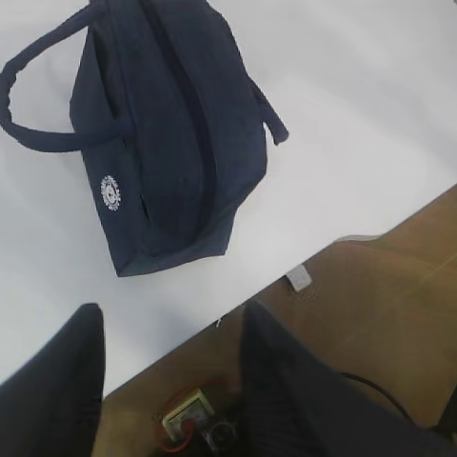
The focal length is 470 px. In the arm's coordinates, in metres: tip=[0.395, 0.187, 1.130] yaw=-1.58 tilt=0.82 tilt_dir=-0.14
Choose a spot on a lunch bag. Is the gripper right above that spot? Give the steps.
Lunch bag: pixel (168, 111)
Spot straight below the gripper: (113, 406)
Gap right in the image ≈ 0.022 m
Gap up in the image ≈ 0.202 m
Image right, in the arm's axes = (cos(yaw), sin(yaw)) = (cos(-1.58), sin(-1.58)) = (-0.009, -1.000)
Image up, in the arm's axes = (-sin(yaw), cos(yaw)) = (1.000, -0.009)
Move = gap right · image right + gap up · image up = 0.022 · (-0.009, -1.000) + 0.202 · (1.000, -0.009) = (0.202, -0.024) m
Goal = tip + move = (0.395, 0.187) + (0.202, -0.024) = (0.597, 0.163) m
Distance to move = √(0.202² + (-0.024)²) = 0.203 m
Lined up (within 0.02 m)? 0.203 ≥ 0.02, so no
